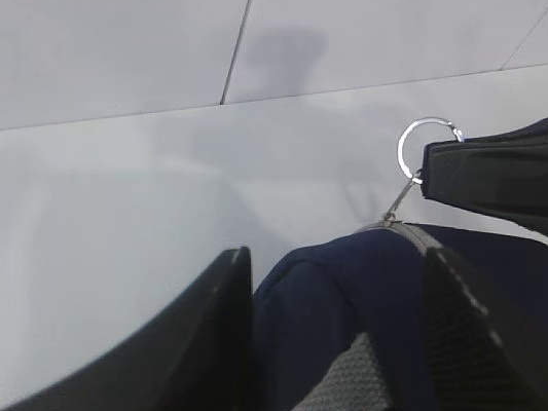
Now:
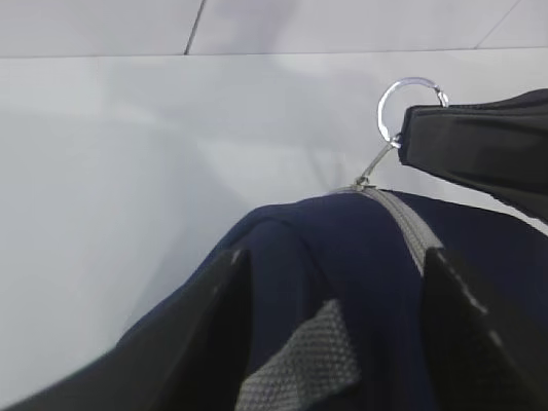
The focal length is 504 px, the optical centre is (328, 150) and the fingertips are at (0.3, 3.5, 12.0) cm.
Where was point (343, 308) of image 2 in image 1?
[373, 340]
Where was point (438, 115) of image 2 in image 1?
[454, 151]
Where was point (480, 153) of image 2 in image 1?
[500, 183]
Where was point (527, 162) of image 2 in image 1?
[546, 189]
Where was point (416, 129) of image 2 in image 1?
[435, 166]
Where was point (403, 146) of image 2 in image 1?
[424, 181]
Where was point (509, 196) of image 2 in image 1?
[532, 222]
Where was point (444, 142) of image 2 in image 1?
[463, 175]
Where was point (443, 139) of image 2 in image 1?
[461, 172]
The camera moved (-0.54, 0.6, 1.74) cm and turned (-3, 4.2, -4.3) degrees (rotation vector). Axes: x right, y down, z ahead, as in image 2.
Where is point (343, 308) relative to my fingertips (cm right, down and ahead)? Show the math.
Match in image 1: (373, 340)
Lens distortion: small
With the camera's turn undone = (373, 340) rotated by (3, -4.2, 4.3) degrees = (322, 311)
Disparity in x = 322 - 343 = -21 px
Pixels from centre = 322 - 328 = -6 px
Depth = (focal length × move right - pixels from centre × move ahead) / disparity = (504 × (-0.54) - (-6) × 1.74) / (-21) = (-272.16 - (-10.44)) / (-21) = -261.72 / (-21) = 12.5 cm
Right of the camera = (x - centre x) × depth / focal length = (343 - 328) × 12.5 / 504 = 0.4 cm
Down from the camera = (y - centre y) × depth / focal length = (308 - 150) × 12.5 / 504 = 3.9 cm
From the fingertips = (right, down, depth) - fingertips = (0.4, 3.9, 12.5) - (0.3, 3.5, 12.0) = (0.1, 0.4, 0.5) cm
Would the fingertips close on that exact spot? yes
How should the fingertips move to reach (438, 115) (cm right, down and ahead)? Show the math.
Match in image 1: (454, 151)
Lens distortion: small
With the camera's turn undone = (454, 151) rotated by (3, -4.2, 4.3) degrees = (416, 133)
Disparity in x = 416 - 438 = -22 px
Pixels from centre = 416 - 328 = 88 px
Depth = (focal length × move right - pixels from centre × move ahead) / disparity = (504 × (-0.54) - 88 × 1.74) / (-22) = (-272.16 - 153.12) / (-22) = -425.28 / (-22) = 19.3 cm
Right of the camera = (x - centre x) × depth / focal length = (438 - 328) × 19.3 / 504 = 4.2 cm
Down from the camera = (y - centre y) × depth / focal length = (115 - 150) × 19.3 / 504 = -1.3 cm
From the fingertips = (right, down, depth) - fingertips = (4.2, -1.3, 19.3) - (0.3, 3.5, 12.0) = (3.9, -4.8, 7.3) cm
Would the fingertips close on that exact spot? no
